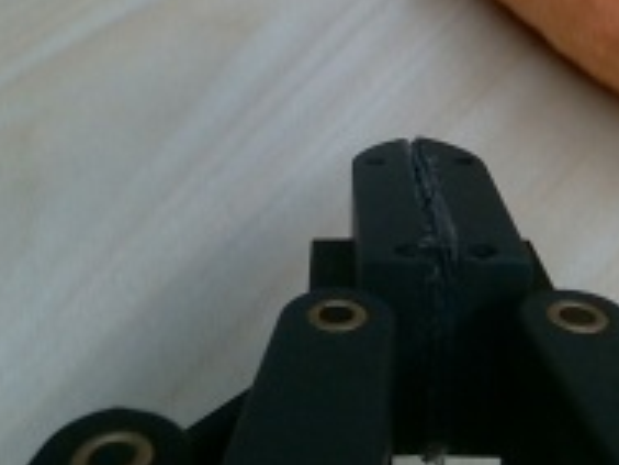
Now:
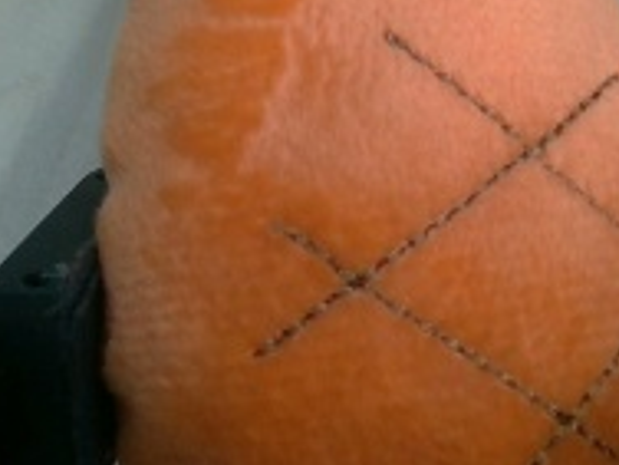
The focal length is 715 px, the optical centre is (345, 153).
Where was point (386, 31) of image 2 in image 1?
out of view
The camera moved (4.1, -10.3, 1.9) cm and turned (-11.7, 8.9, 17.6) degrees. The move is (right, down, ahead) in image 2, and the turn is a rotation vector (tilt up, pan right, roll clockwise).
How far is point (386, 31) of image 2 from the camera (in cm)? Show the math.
Match in image 1: out of view, so can't triangulate
Depth ~ 6.7 cm
